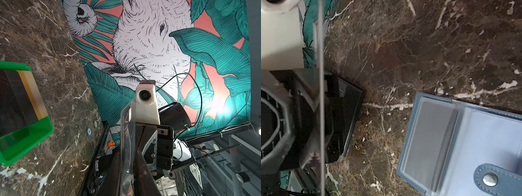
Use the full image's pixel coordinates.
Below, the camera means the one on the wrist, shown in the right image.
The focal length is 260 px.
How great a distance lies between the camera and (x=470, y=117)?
28.5cm

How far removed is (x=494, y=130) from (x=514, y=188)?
0.173ft

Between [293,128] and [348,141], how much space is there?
0.37 metres

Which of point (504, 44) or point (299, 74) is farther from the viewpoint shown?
point (504, 44)

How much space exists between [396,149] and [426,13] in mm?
177

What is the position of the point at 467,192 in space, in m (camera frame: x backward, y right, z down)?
(-0.268, 0.067, 0.084)

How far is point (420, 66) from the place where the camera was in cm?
37.2

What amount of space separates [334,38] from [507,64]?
0.45m

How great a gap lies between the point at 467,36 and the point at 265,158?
25.7 cm

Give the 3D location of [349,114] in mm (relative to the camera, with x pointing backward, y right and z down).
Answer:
(-471, -79, 29)

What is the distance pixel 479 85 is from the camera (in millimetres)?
297

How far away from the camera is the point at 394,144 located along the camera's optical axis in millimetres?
378

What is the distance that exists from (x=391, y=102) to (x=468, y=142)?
0.15 metres

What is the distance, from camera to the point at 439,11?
1.196ft

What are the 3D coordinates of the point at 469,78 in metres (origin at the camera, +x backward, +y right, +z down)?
(-0.308, 0.076, -0.018)

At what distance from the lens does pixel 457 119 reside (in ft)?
0.96

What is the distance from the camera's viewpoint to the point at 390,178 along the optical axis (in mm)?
370

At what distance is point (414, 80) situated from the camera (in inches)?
14.74

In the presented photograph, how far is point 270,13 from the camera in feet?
0.57
